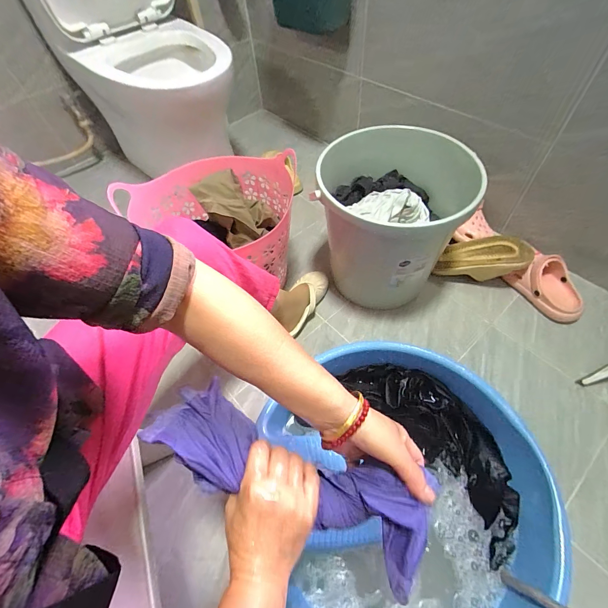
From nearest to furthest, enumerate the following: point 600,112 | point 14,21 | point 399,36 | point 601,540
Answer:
point 601,540 → point 600,112 → point 399,36 → point 14,21

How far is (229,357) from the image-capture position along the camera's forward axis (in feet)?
0.984

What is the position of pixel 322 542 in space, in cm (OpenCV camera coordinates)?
(2.7, 35.5, 47.3)

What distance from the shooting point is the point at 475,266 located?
2.866 ft

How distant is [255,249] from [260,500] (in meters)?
0.481

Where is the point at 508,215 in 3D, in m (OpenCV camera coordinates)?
(0.641, -0.276, 0.995)

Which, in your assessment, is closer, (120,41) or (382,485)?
(382,485)

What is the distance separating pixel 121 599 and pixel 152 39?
4.854ft

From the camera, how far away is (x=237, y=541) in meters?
0.291

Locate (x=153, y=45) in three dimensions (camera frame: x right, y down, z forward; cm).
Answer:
(-52.4, -89.9, 110.9)

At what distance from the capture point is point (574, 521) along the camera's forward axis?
63.0 centimetres

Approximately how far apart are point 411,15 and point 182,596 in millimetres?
1423

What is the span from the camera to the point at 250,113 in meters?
1.572

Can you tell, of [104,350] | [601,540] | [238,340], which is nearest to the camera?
[238,340]

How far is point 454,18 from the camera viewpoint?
776 millimetres

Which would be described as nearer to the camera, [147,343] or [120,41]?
[147,343]

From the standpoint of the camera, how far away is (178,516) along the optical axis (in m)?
0.638

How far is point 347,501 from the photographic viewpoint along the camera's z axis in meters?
0.332

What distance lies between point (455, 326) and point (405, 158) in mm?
461

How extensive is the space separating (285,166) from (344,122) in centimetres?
67.1

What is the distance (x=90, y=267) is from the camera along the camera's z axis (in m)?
0.215

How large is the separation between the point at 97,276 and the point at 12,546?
0.159 metres

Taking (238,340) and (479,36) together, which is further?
(479,36)
